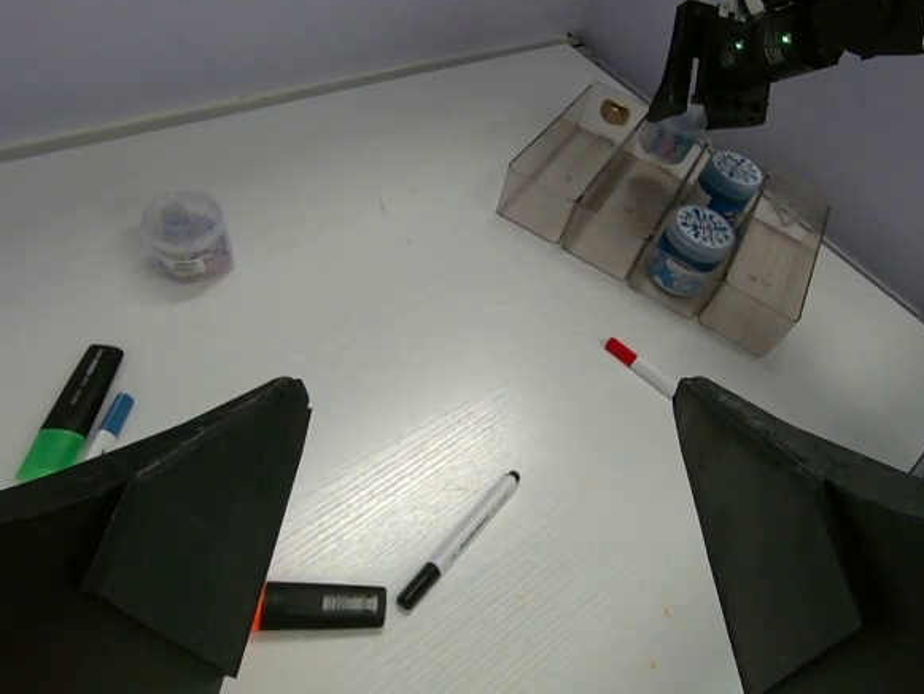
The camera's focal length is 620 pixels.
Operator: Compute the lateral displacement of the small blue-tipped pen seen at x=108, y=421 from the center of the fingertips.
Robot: Left: 0.264m.
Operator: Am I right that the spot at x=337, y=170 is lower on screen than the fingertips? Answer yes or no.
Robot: No.
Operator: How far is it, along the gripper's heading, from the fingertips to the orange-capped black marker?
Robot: 0.017m.
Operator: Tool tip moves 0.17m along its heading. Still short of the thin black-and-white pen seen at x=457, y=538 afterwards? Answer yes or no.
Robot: No.
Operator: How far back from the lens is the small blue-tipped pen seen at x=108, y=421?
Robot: 0.411m.
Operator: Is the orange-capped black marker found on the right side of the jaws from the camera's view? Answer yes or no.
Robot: No.
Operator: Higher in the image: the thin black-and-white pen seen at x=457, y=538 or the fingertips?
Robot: The fingertips.
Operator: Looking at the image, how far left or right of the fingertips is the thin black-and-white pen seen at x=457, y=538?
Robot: Left: 0.032m.
